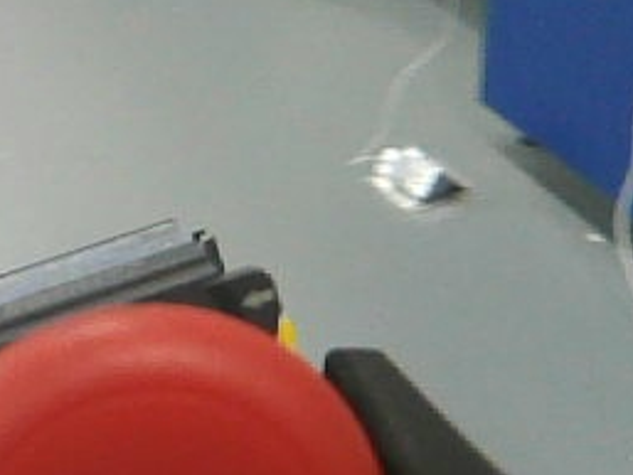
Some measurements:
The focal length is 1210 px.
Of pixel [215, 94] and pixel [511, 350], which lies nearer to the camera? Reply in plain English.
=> The nearer one is pixel [511, 350].
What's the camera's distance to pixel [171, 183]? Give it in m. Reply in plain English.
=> Maybe 1.95m.
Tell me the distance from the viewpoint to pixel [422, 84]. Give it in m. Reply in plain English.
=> Its depth is about 2.17m.
